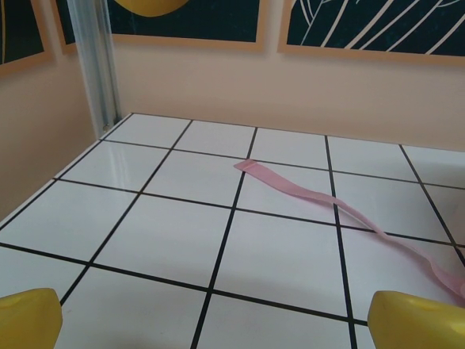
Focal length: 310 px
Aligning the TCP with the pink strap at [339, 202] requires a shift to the right.
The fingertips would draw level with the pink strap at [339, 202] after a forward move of 21 centimeters.
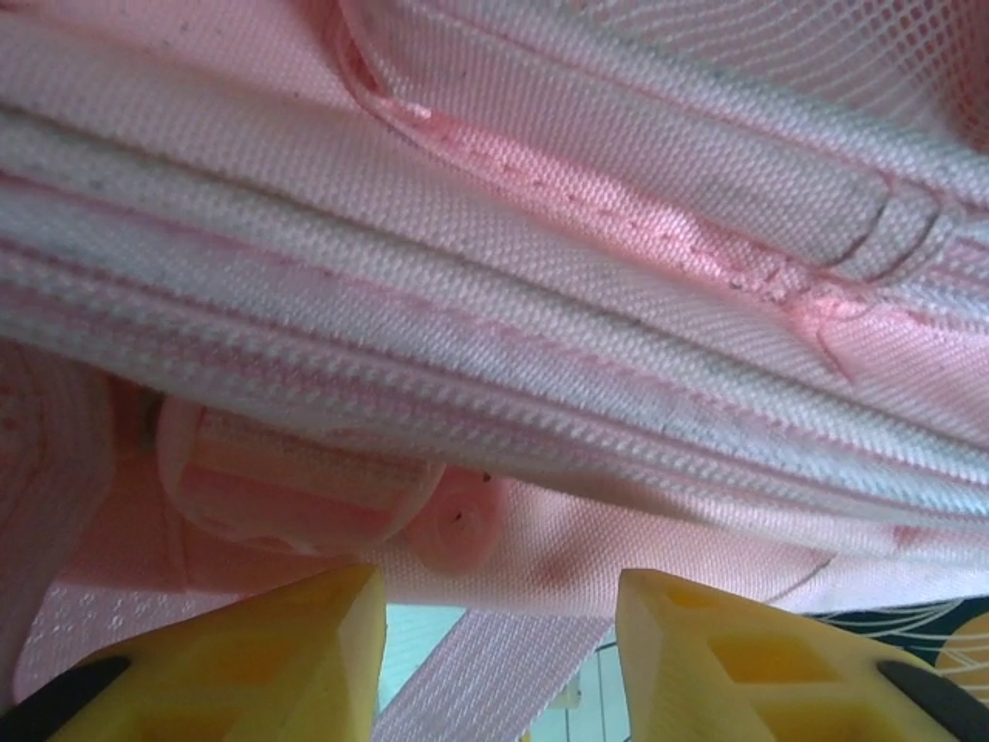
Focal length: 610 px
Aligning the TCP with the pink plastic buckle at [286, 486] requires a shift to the left.
